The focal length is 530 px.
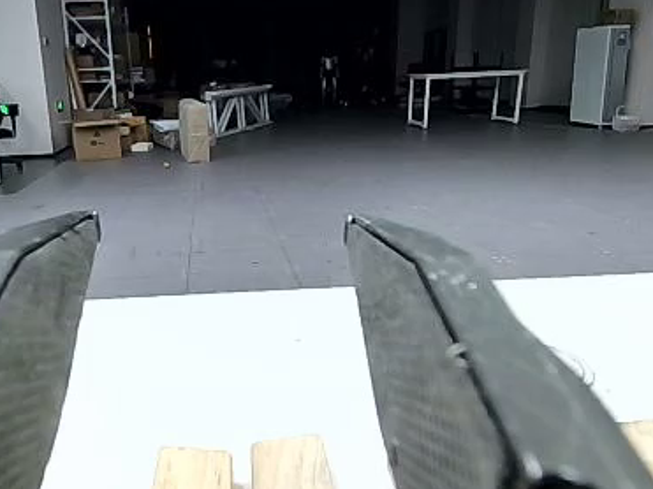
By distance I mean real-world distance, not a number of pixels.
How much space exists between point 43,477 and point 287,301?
39.1cm

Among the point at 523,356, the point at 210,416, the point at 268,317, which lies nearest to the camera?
the point at 523,356

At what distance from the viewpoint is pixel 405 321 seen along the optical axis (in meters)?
0.076

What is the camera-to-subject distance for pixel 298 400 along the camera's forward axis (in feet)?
1.104

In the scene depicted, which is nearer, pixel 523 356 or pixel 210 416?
pixel 523 356

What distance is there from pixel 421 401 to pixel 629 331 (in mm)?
423

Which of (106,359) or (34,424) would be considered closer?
(34,424)

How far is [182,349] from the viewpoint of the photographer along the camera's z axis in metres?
0.383

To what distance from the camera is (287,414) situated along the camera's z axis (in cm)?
32.3

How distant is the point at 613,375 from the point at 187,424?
271 millimetres

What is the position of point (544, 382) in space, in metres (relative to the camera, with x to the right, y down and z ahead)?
(0.022, 0.014, 0.061)

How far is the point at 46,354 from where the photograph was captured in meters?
0.074

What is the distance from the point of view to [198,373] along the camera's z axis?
0.356 metres

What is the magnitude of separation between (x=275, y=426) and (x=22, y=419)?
0.259 metres

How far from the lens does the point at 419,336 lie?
0.237 feet

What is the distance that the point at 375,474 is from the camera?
28.4 cm

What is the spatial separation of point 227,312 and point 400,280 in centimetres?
37.4

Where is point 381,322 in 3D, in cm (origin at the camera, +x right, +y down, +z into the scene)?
(0.8, 1.2, 8.6)

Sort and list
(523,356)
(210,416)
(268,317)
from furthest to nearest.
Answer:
(268,317) → (210,416) → (523,356)

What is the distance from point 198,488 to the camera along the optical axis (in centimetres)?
23.8

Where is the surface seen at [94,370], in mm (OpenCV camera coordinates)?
(-158, 86, 350)

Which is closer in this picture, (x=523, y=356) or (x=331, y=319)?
(x=523, y=356)
